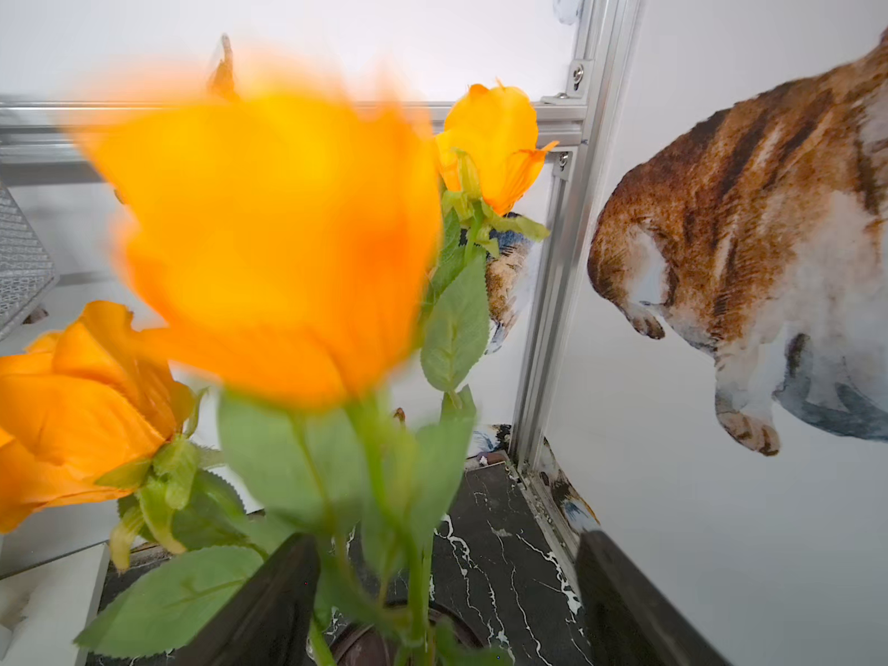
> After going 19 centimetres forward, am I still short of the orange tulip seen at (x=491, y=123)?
No
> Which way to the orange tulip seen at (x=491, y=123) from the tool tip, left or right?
Right
